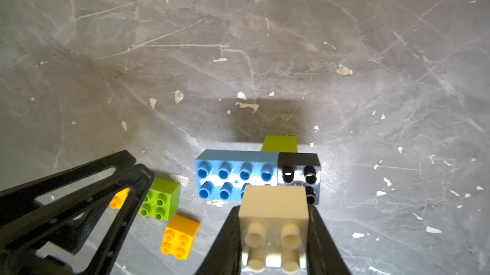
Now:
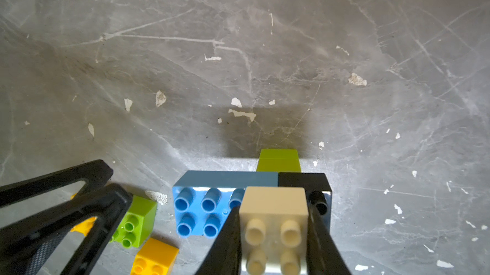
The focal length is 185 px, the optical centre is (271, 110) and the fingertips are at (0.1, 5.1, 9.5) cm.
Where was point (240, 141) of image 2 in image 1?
[246, 129]
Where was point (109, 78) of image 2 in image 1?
[137, 82]
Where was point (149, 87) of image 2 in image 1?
[169, 87]
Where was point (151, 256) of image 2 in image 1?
[178, 228]
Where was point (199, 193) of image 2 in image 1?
[215, 165]
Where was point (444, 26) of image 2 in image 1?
[418, 18]
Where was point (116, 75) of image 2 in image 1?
[142, 78]
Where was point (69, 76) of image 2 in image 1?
[105, 82]
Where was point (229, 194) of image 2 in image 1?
[239, 166]
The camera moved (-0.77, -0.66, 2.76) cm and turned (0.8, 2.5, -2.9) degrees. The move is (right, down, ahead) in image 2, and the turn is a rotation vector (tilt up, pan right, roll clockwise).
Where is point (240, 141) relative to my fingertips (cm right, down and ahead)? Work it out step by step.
In image 1: (246, 129)
Lens distortion: small
With the camera's turn undone = (246, 129) rotated by (-0.8, -2.5, 2.9) degrees = (237, 130)
Shift in y = 130 - 141 = -11 px
Pixels from centre = 130 - 110 = 20 px
Depth = (focal length × move down - pixels from centre × move ahead) / shift = (185 × (-0.66) - 20 × 2.76) / (-11) = (-122.1 - 55.2) / (-11) = -177.3 / (-11) = 16.1 cm
Right of the camera ≈ -2.7 cm
Down from the camera ≈ 2.5 cm
From the fingertips = (right, down, depth) - fingertips = (-2.7, 2.5, 16.1) - (0.1, 5.1, 9.5) = (-2.8, -2.6, 6.6) cm
Between the fingers? no
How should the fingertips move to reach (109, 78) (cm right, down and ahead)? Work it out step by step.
In image 1: (137, 82)
Lens distortion: small
With the camera's turn undone = (137, 82) rotated by (-0.8, -2.5, 2.9) degrees = (126, 77)
Shift in x = 126 - 109 = 17 px
Pixels from centre = 126 - 271 = -145 px
Depth = (focal length × move right - pixels from centre × move ahead) / shift = (185 × (-0.77) - (-145) × 2.76) / 17 = (-142.45 - (-400.2)) / 17 = 257.75 / 17 = 15.2 cm
Right of the camera ≈ -13.4 cm
Down from the camera ≈ -2.4 cm
From the fingertips = (right, down, depth) - fingertips = (-13.4, -2.4, 15.2) - (0.1, 5.1, 9.5) = (-13.5, -7.5, 5.7) cm
Between the fingers? no
